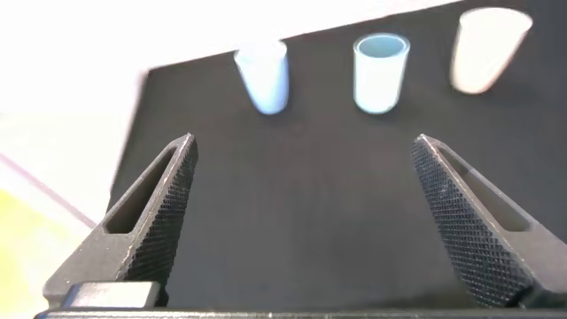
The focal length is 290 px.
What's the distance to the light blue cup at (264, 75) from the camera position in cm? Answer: The depth is 43.3cm.
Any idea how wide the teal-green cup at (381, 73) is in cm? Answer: About 7.0cm.
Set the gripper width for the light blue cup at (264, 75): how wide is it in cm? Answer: I'd estimate 7.4cm.
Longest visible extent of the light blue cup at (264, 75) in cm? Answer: About 11.8cm.
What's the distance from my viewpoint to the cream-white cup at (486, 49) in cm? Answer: Approximately 38.3cm.
